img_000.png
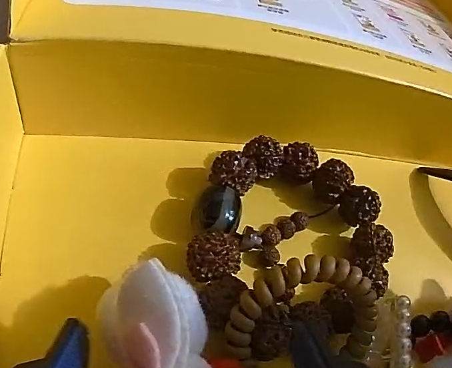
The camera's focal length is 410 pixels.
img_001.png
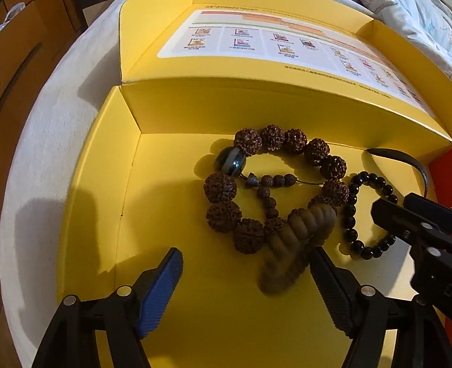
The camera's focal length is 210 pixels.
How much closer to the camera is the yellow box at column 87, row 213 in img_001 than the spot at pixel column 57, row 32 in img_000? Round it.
0.05 m
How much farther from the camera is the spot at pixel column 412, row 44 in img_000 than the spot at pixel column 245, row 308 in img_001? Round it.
0.11 m
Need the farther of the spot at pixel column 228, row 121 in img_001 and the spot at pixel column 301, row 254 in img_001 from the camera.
The spot at pixel column 228, row 121 in img_001
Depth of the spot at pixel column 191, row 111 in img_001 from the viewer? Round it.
Roughly 0.14 m
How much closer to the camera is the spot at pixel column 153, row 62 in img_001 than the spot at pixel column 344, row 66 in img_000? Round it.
0.05 m
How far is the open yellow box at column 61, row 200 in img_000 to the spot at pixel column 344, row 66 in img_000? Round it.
Roughly 0.14 m
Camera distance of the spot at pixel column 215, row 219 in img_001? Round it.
Roughly 0.12 m
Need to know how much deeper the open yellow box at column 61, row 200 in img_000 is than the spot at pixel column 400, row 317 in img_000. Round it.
Roughly 0.02 m
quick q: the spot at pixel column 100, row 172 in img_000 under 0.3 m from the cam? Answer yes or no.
Yes
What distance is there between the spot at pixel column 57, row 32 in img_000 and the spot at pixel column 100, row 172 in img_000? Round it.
Roughly 0.06 m
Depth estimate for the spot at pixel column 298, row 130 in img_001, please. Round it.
Roughly 0.14 m
